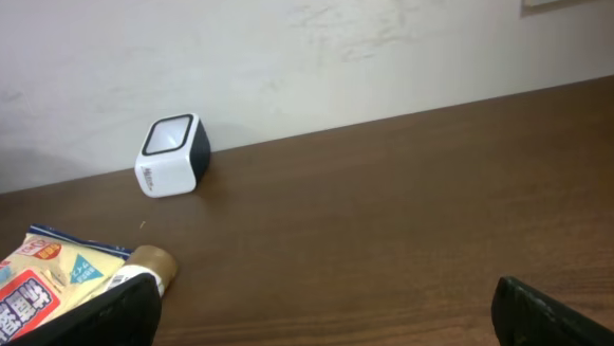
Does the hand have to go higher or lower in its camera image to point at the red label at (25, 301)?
It has to go down to point at the red label at (25, 301).

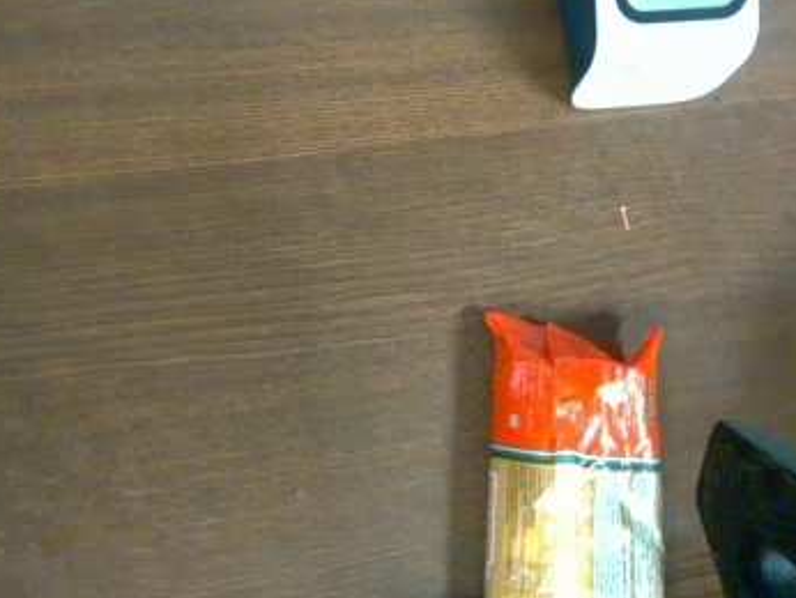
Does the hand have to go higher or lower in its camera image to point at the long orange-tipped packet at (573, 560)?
It has to go down to point at the long orange-tipped packet at (573, 560).

